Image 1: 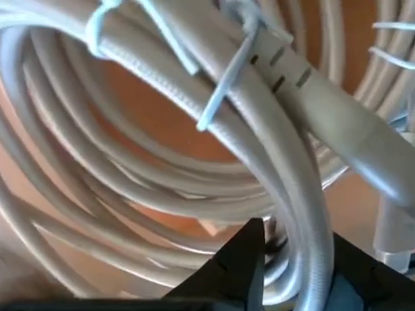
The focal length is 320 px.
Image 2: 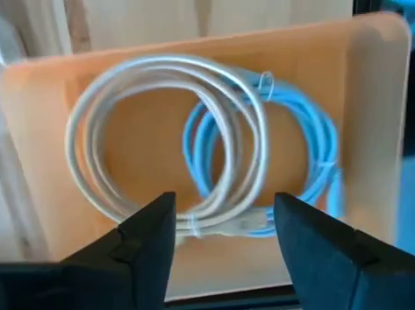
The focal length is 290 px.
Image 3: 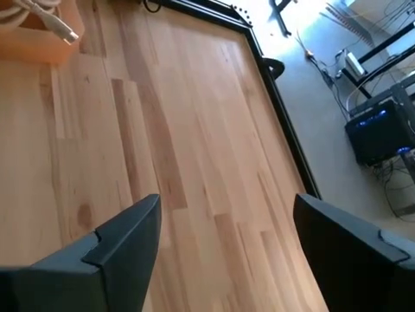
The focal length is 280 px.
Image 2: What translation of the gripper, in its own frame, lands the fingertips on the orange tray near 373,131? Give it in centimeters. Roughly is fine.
right by 12, up by 0 and forward by 11
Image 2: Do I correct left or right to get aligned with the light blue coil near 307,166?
right
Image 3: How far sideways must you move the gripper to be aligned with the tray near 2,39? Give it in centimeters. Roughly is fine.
left by 26
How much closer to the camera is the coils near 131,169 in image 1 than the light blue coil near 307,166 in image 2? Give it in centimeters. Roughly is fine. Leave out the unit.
12
